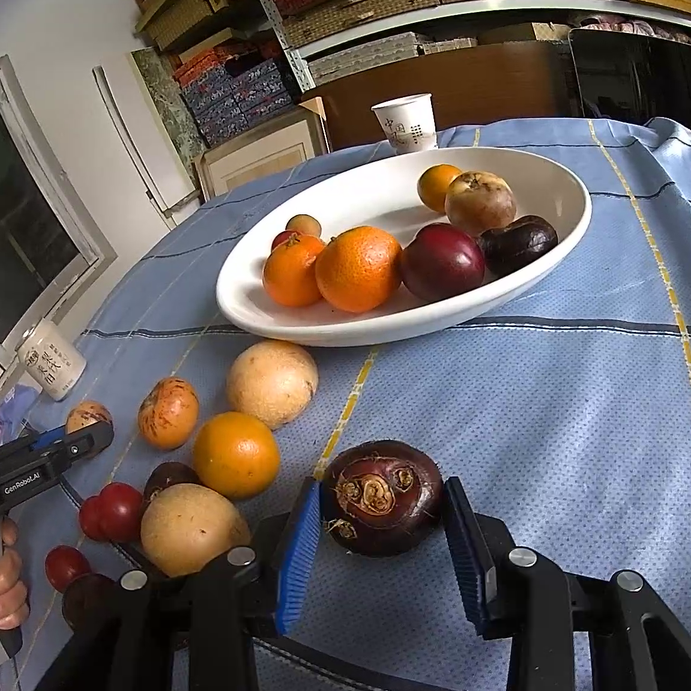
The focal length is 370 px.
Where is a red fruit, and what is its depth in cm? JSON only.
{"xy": [122, 503], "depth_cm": 15.0}
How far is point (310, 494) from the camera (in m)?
0.105
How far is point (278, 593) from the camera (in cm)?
6.7
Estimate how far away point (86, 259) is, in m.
1.033
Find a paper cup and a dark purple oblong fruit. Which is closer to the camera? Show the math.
Paper cup: pixel (406, 118), depth ≈ 33.9 cm
Dark purple oblong fruit: pixel (379, 489), depth ≈ 11.0 cm
Compare the depths: 11.0 < 33.9
Closer to the camera: dark purple oblong fruit
